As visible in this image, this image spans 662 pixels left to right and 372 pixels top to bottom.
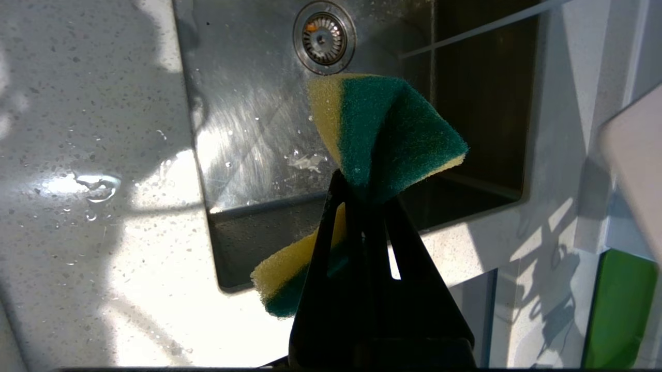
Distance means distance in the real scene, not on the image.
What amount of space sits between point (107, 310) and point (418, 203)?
0.444m

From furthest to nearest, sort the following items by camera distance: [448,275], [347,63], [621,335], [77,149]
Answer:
1. [621,335]
2. [347,63]
3. [448,275]
4. [77,149]

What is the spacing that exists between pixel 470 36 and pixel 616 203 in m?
0.406

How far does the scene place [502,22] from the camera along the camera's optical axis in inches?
20.88

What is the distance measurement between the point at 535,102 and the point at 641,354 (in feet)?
3.050

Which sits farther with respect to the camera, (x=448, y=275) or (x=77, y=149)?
(x=448, y=275)

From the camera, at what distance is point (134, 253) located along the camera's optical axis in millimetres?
299

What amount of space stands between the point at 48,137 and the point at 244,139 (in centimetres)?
29.0

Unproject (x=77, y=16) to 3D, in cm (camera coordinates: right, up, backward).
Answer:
(-19.0, 13.2, -25.1)

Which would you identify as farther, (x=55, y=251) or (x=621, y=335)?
(x=621, y=335)

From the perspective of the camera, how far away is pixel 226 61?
1.626 feet

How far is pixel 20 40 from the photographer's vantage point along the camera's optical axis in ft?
0.783

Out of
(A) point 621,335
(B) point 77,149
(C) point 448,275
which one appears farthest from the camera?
(A) point 621,335

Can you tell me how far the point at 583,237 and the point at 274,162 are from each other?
2.025 feet

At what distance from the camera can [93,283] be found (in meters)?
0.290

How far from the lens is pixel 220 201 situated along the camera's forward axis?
53.5 centimetres

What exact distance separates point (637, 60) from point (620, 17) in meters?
0.075

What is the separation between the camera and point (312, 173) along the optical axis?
23.78 inches

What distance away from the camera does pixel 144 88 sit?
28.1 cm

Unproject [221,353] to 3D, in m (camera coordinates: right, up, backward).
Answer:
(-0.114, -0.171, -0.350)

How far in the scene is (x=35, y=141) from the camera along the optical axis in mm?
254

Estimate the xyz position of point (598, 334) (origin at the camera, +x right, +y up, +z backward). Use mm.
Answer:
(651, -347, -796)

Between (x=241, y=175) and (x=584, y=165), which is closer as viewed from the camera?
(x=241, y=175)
